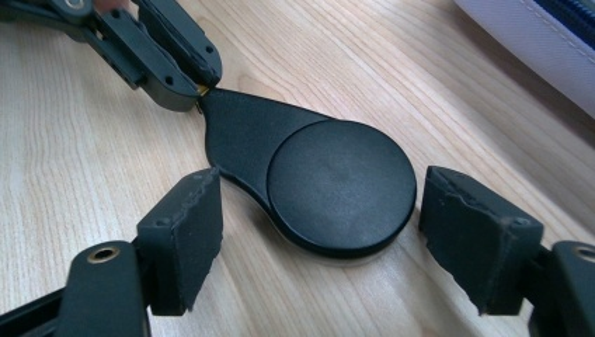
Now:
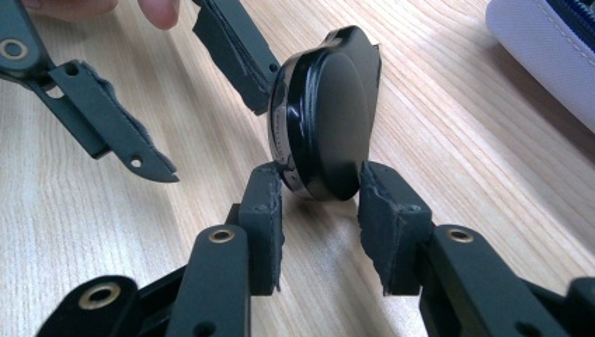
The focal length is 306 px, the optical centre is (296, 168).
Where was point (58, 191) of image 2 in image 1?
[42, 179]
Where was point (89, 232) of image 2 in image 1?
[70, 212]
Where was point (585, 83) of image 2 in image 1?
[528, 30]
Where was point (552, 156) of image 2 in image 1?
[510, 108]
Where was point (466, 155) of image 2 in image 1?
[425, 113]
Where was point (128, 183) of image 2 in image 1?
[105, 166]
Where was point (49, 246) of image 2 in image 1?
[35, 227]
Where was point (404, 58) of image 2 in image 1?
[367, 28]
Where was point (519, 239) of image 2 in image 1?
hidden
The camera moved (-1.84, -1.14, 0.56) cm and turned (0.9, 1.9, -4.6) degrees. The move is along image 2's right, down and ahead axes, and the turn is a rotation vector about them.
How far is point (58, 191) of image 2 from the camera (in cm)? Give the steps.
In image 1: (42, 179)
Lens distortion: small
With the camera's turn undone = (42, 179) rotated by (-0.9, -1.9, 4.6) degrees = (24, 163)
Parallax in x = 24 − 58 = -34 px
Pixels from centre = 24 − 296 = -272 px
Depth = (focal length × move right − pixels from centre × move ahead) ÷ parallax = (306 × (-1.84) − (-272) × 0.56) ÷ (-34) = (-563.04 − (-152.32)) ÷ (-34) = -410.72 ÷ (-34) = 12.1 cm
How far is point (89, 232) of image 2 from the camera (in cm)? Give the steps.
In image 1: (70, 212)
Lens distortion: small
With the camera's turn undone = (70, 212) rotated by (-0.9, -1.9, 4.6) degrees = (50, 199)
Parallax in x = 50 − 89 = -39 px
Pixels from centre = 50 − 296 = -246 px
Depth = (focal length × move right − pixels from centre × move ahead) ÷ parallax = (306 × (-1.84) − (-246) × 0.56) ÷ (-39) = (-563.04 − (-137.76)) ÷ (-39) = -425.28 ÷ (-39) = 10.9 cm
